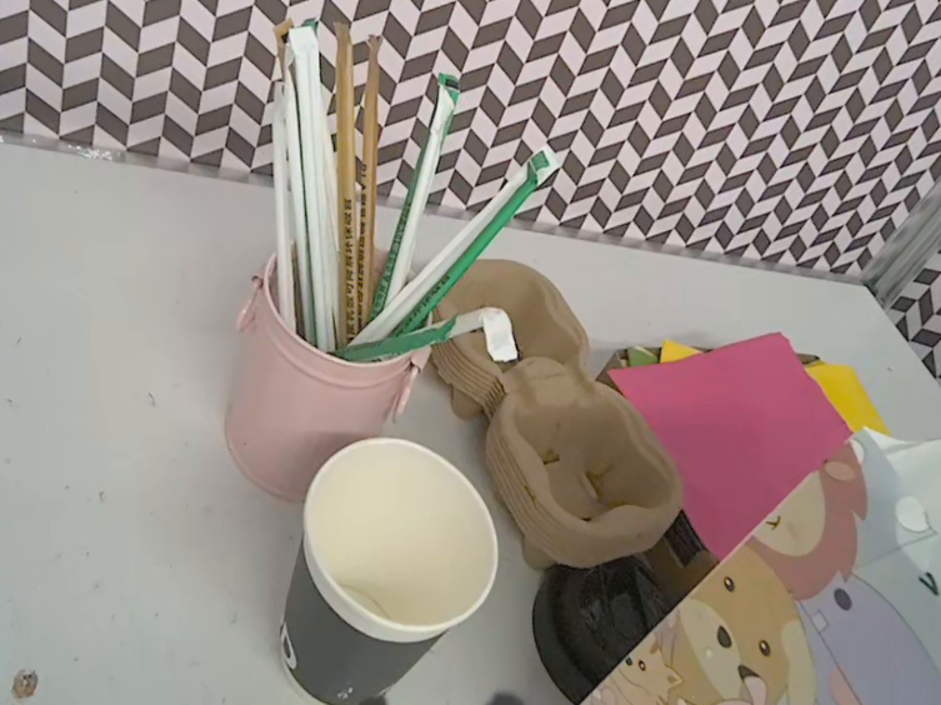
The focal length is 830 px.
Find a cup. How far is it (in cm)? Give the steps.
Position in the image: (399, 526)
Edges: (297, 559), (486, 594)
Apparent span = sqrt((486 - 297)^2 + (594 - 559)^2) = 192 px
True span: about 8.5 cm
Depth = focal length * true span / apparent span = 830 * 8.5 / 192 = 36.7 cm
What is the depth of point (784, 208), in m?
0.873
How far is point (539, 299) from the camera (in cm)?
60.2
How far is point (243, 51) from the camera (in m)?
0.646
